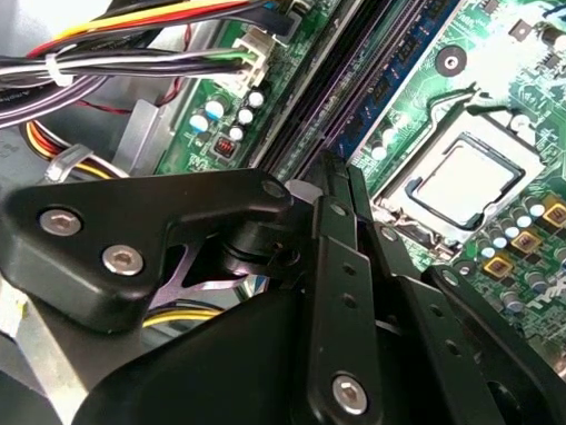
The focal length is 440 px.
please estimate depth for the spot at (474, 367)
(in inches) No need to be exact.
3 inches.
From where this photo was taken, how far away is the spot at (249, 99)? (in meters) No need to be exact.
0.17 meters.
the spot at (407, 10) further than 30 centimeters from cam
No.
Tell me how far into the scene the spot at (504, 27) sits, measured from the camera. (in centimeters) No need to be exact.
16 centimeters.
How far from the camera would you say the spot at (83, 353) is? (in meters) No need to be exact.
0.07 meters.
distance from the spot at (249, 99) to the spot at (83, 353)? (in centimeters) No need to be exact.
12 centimeters.
